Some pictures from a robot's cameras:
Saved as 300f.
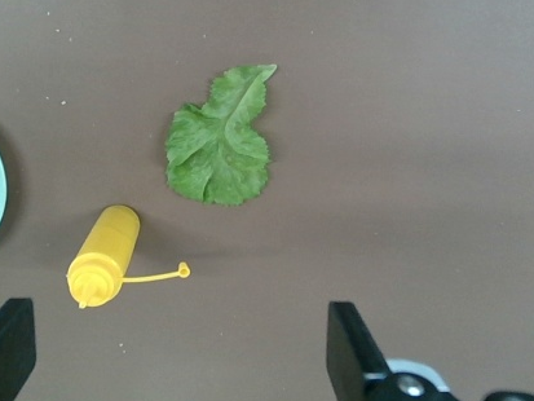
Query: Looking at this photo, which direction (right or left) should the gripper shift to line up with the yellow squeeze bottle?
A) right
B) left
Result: B) left
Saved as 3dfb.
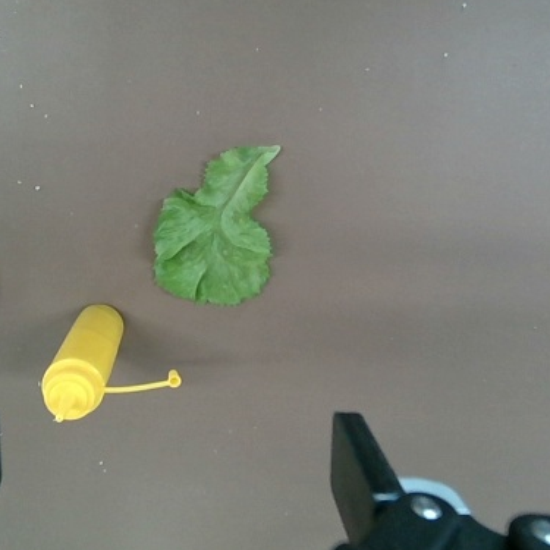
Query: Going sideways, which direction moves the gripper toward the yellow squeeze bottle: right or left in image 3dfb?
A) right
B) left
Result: B) left
